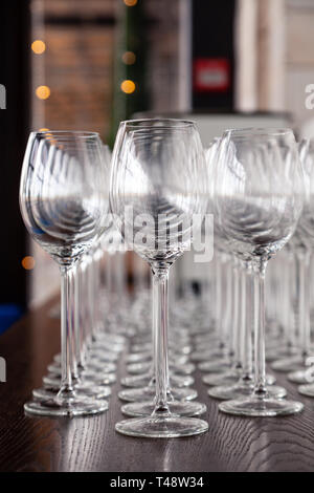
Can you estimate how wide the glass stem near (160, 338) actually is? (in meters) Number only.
0.009
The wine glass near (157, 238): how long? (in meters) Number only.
0.228
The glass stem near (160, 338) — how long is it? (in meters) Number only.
0.110
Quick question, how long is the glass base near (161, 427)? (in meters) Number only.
0.065
